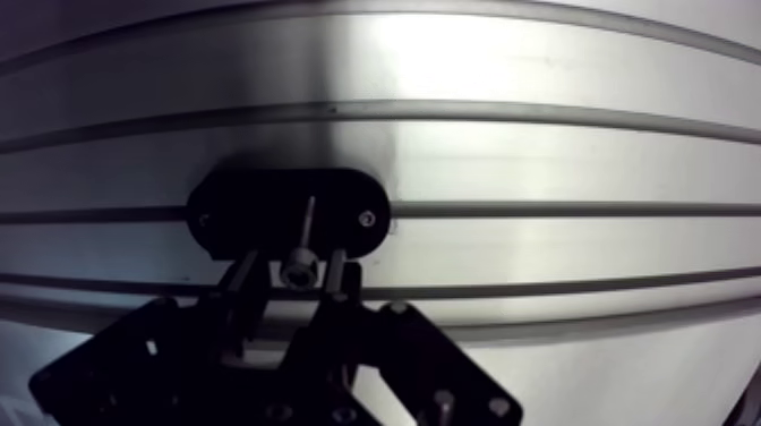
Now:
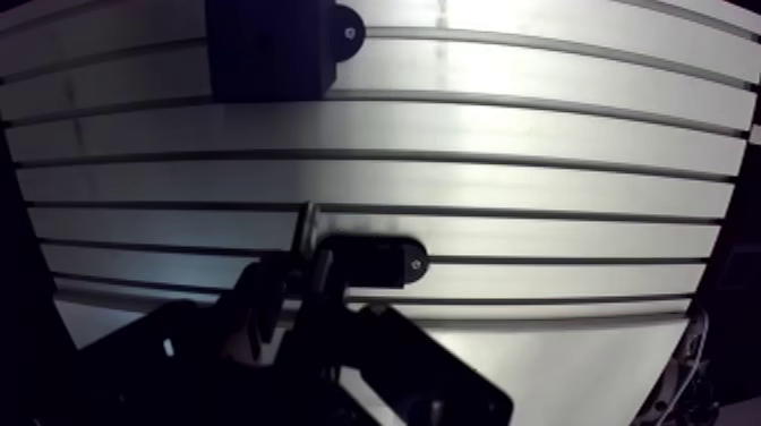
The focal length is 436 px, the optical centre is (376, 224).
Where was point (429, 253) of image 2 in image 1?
[391, 196]
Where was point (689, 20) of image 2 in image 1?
out of view
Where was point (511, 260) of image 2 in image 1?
[540, 209]
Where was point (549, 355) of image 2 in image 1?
[603, 375]
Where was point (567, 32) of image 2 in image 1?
out of view
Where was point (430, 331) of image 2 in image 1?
hidden
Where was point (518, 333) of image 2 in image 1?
[555, 343]
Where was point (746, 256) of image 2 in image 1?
out of view
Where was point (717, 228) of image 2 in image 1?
out of view
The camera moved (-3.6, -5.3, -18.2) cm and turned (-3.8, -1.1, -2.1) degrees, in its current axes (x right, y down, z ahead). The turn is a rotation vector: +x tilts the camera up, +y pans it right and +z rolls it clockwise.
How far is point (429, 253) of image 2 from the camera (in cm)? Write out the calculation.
Same point in image 1: (391, 196)
Lens distortion: small
Corrected for the turn = (391, 196) rotated by (3.8, 1.1, 2.1) degrees = (401, 167)
Parallax in y = 167 − 253 = -86 px
Pixels from centre = 167 − 224 = -57 px
Depth = (focal length × move down − pixels from centre × move ahead) ÷ parallax = (436 × (-5.3) − (-57) × (-18.2)) ÷ (-86) = (-2310.8 − 1037.4) ÷ (-86) = -3348.2 ÷ (-86) = 38.9 cm
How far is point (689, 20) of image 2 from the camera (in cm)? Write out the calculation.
Same point in image 1: out of view, so can't triangulate
Estimated depth ≈ 27.1 cm
